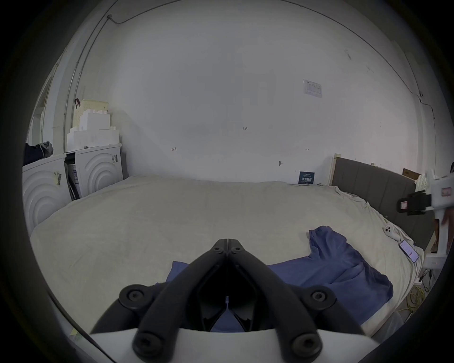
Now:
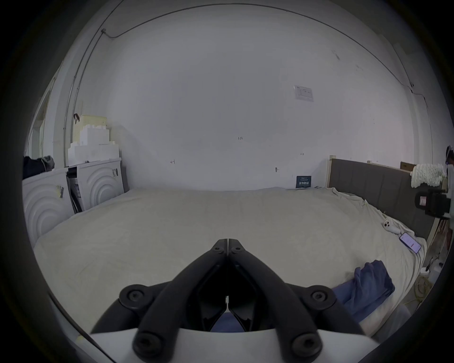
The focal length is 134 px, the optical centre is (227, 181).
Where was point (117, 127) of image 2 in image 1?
[119, 112]
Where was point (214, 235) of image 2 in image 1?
[214, 228]
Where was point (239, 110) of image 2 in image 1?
[245, 99]
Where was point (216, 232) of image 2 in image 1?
[216, 225]
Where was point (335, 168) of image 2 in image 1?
[339, 166]
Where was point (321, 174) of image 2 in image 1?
[325, 172]
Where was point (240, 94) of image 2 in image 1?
[247, 84]
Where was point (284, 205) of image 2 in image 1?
[286, 201]
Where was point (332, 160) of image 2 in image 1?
[336, 159]
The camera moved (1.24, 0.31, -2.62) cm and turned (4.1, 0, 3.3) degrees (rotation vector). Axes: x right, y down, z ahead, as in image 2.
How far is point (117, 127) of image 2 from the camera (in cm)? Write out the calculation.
Match in image 1: (119, 112)
Lens distortion: too large to triangulate
Depth ≈ 113.8 cm
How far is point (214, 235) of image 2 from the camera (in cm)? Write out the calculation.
Match in image 1: (214, 228)
Lens distortion: small
With the camera's turn undone = (214, 228) rotated by (-4.1, 0, -3.3) degrees = (217, 240)
Disparity in y = 240 − 235 = 5 px, too small to triangulate
Depth ≈ 51.2 cm
